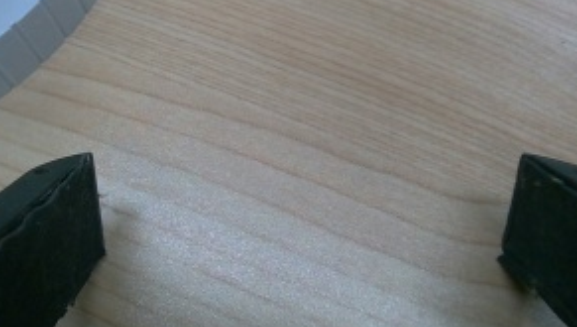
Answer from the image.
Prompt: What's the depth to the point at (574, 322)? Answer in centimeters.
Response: 7.4 centimeters

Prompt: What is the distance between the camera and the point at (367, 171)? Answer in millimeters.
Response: 106 millimeters

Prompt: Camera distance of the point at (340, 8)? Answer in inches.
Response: 5.0 inches

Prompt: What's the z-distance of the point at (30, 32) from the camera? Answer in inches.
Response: 4.2 inches

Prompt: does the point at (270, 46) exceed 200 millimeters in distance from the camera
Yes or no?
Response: No

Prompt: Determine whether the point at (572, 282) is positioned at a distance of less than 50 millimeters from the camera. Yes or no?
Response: No

